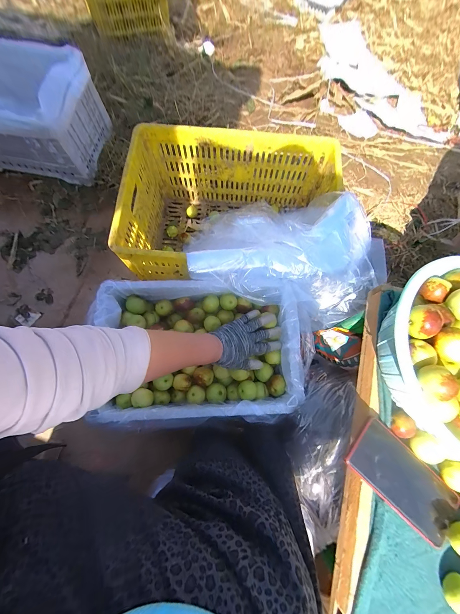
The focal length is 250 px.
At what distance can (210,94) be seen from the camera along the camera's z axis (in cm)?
109.6

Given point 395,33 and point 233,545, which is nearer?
point 233,545

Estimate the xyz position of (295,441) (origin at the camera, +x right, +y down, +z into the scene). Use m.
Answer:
(0.124, 0.253, 0.474)

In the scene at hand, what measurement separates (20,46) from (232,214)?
2.060 ft

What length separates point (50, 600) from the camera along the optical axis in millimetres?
244

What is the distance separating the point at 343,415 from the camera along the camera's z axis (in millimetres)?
455

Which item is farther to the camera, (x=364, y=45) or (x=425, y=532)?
(x=364, y=45)

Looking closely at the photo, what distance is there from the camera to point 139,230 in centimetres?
67.3

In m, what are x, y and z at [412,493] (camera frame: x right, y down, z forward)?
(0.245, 0.250, 0.339)

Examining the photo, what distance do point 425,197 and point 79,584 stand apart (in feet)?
4.243

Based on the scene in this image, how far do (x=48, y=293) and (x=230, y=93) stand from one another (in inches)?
43.06

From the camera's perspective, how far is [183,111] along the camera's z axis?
1038 millimetres

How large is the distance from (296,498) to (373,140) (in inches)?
50.59

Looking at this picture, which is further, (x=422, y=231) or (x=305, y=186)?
(x=422, y=231)

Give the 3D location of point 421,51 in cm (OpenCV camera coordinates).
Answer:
(115.2, -153.6, 151.7)

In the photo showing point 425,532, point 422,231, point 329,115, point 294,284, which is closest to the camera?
point 425,532

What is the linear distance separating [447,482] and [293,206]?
80.0 centimetres

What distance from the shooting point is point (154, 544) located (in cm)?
27.6

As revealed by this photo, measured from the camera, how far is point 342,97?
3.925 ft

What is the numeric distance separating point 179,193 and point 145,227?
0.762ft

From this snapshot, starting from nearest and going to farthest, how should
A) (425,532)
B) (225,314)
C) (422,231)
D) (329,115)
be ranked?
(425,532) < (225,314) < (422,231) < (329,115)

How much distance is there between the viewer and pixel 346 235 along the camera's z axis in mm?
549

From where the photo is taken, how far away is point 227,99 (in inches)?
42.98
